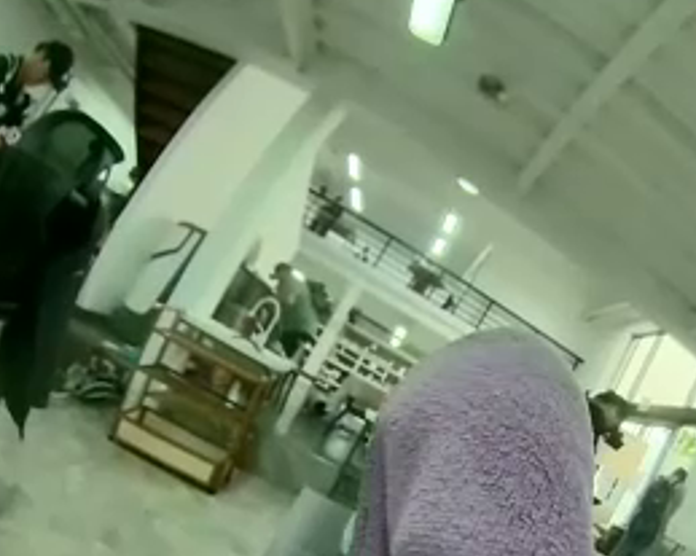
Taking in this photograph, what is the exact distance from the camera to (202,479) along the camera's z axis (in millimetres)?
2094

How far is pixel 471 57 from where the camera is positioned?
250.1 cm

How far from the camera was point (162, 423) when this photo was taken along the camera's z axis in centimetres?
244.1

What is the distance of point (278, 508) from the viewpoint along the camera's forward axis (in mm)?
2262

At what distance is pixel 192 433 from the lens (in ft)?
8.097

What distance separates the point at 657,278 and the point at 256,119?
12.305 ft

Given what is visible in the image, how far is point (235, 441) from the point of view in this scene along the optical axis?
2365 mm

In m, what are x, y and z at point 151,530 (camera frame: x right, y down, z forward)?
(-0.883, 0.942, 1.493)

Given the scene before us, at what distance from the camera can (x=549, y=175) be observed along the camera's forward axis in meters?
2.893

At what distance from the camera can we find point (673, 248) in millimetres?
2454

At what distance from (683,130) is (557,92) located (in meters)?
0.748

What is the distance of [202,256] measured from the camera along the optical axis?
2955 millimetres

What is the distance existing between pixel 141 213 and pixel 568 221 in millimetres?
3282

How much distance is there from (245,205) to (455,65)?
1620mm

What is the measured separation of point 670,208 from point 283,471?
125.66 inches

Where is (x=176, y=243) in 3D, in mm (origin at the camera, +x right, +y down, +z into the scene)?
(-1404, -329, 3592)

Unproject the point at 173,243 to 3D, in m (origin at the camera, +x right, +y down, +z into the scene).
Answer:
(-1.429, -0.331, 3.597)
